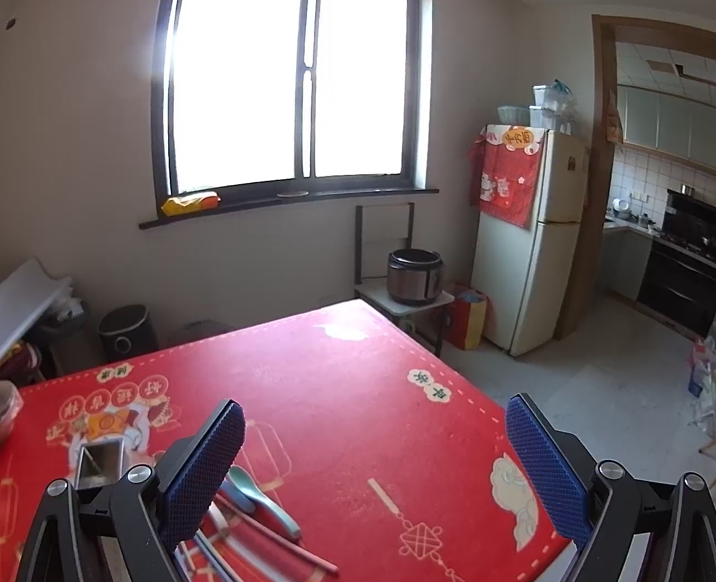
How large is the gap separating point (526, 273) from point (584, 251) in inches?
22.39

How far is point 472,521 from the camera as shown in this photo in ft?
1.182

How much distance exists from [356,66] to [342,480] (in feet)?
5.978

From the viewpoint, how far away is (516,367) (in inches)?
71.98

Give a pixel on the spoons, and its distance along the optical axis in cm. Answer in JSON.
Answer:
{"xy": [258, 496], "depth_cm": 38.5}

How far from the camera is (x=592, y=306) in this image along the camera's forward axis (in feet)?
8.424

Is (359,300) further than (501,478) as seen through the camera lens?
Yes

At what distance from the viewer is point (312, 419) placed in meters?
0.554

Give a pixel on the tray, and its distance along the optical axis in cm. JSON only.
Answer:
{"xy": [100, 459], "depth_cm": 40.3}

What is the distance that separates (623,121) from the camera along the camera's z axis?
7.946 ft

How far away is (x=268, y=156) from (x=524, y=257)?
4.709 ft

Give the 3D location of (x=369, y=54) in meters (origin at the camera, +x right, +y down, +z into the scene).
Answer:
(0.048, -1.289, 1.512)

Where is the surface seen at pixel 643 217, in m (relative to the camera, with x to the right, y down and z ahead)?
(2.985, -0.840, 2.556)

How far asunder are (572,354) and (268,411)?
6.935 ft

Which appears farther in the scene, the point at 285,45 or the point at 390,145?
the point at 390,145

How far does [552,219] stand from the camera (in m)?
1.570

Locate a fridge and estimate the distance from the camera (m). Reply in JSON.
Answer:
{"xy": [536, 239], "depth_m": 1.608}

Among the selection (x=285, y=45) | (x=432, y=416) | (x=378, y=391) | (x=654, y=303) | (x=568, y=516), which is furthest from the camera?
(x=654, y=303)

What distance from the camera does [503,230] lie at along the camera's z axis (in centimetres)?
180.8

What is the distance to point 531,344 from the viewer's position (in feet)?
6.411
